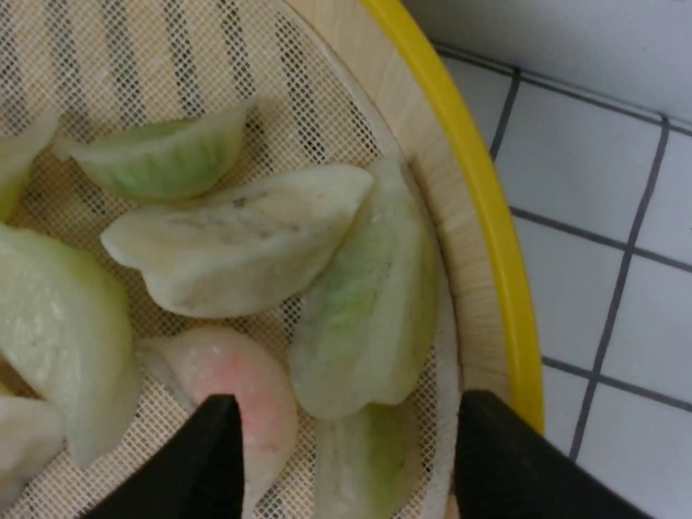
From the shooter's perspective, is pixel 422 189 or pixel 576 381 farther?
pixel 576 381

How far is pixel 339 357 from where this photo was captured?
13.3cm

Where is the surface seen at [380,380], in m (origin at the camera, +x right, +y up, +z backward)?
(0.007, -0.024, -0.131)

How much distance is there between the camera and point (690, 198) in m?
0.207

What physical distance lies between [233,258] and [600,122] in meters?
0.132

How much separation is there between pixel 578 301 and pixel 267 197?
0.108 meters

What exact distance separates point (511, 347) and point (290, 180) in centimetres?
5.9

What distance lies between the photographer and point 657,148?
0.676 feet

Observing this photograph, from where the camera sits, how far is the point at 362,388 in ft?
0.431

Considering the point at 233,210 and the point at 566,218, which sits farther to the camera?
the point at 566,218

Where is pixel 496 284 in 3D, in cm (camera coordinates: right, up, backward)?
(2.7, -0.4, -11.8)

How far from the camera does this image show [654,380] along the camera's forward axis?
7.91 inches

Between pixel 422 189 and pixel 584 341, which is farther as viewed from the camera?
pixel 584 341

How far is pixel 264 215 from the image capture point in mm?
136

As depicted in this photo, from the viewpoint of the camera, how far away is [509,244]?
11.6 cm

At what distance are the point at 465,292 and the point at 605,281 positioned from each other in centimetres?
8.6

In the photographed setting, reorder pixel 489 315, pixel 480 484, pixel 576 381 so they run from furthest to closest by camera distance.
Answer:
pixel 576 381
pixel 489 315
pixel 480 484

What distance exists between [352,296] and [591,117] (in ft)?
0.372

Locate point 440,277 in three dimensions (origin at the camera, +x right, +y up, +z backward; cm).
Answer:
(2.0, -0.4, -14.3)

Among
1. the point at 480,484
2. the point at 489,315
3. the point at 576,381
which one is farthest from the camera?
the point at 576,381

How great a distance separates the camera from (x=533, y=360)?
116mm

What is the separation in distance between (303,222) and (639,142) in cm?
12.4

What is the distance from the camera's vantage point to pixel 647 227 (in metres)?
0.205
